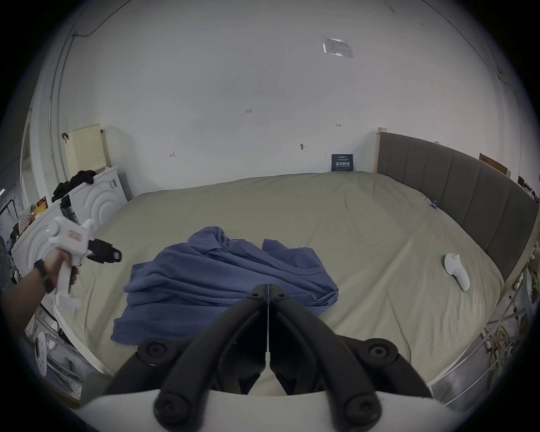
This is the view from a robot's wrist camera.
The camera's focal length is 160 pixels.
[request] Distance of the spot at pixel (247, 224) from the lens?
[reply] It's roughly 55.9 cm from the lens.
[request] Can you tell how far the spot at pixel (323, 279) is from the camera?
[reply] Depth: 29.9 cm.
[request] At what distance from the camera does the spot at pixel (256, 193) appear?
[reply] Approximately 79.1 cm.
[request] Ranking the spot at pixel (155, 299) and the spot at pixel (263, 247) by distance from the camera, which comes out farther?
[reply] Farther: the spot at pixel (263, 247)
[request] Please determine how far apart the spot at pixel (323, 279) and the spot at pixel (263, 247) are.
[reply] Straight line: 18.5 cm.
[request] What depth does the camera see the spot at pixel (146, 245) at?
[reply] It's 49.0 cm away.
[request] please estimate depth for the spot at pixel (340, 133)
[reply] It's roughly 96.2 cm from the lens.
